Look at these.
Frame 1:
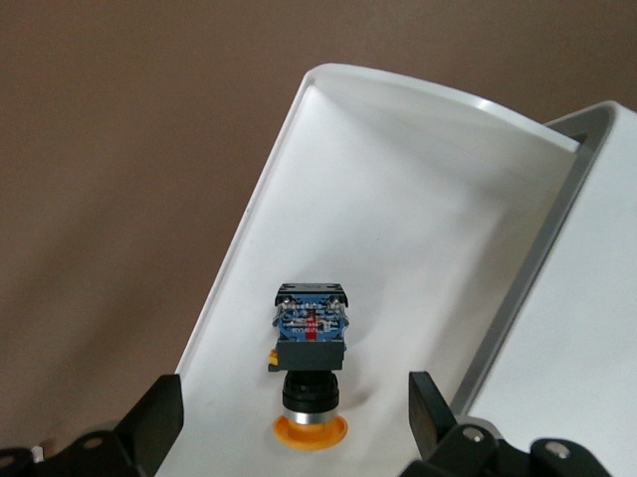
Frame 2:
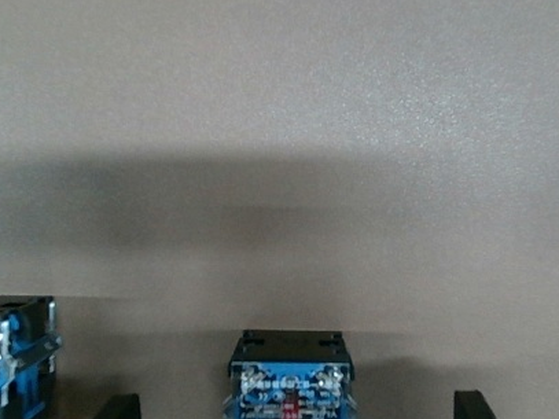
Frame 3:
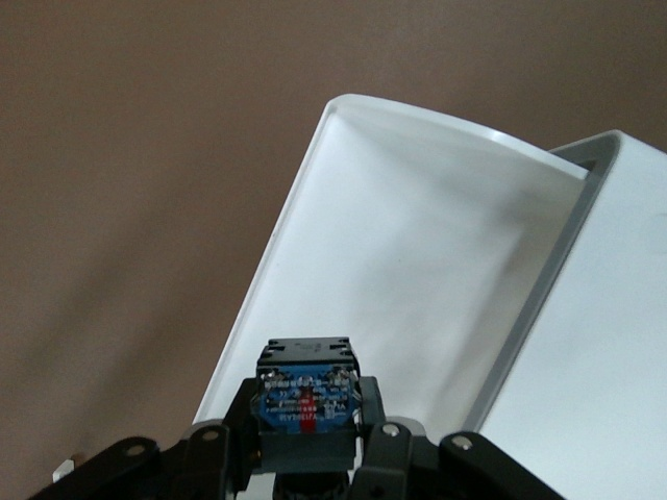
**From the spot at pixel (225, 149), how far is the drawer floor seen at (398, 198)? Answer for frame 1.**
about 264 mm

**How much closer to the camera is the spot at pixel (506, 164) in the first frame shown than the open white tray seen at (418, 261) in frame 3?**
58 mm

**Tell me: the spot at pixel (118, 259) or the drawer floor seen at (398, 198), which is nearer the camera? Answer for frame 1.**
the drawer floor seen at (398, 198)

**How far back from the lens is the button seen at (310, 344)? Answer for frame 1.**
about 193 mm

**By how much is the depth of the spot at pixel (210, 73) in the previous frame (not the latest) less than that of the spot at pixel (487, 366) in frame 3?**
43 mm

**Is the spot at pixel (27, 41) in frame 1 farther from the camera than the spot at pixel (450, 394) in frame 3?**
yep

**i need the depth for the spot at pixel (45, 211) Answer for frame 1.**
about 421 mm

